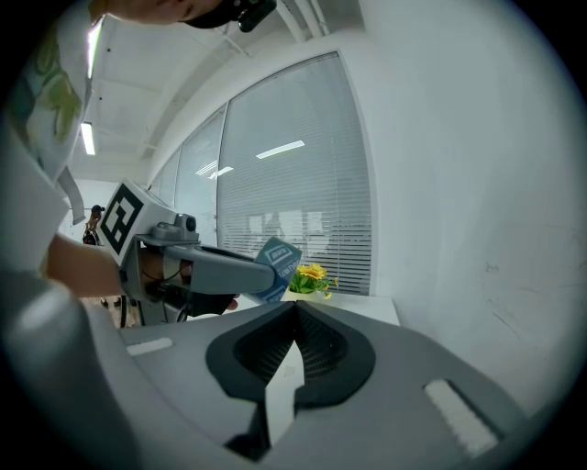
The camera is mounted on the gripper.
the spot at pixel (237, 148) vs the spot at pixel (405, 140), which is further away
the spot at pixel (237, 148)
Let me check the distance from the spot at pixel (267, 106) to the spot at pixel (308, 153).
59.2 cm
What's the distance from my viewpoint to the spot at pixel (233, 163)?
93.8 cm
